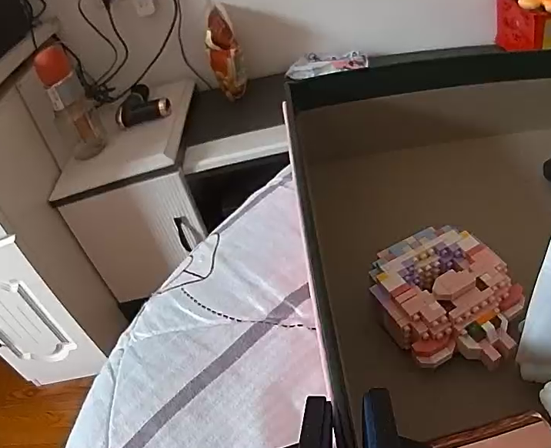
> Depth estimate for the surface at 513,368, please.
Approx. 0.146 metres
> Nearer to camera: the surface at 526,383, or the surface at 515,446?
The surface at 515,446
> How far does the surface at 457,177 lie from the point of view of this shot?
Approx. 0.234 metres
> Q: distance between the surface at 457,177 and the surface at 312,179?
Approx. 0.077 metres
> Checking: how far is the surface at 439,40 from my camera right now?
Approx. 1.124 metres
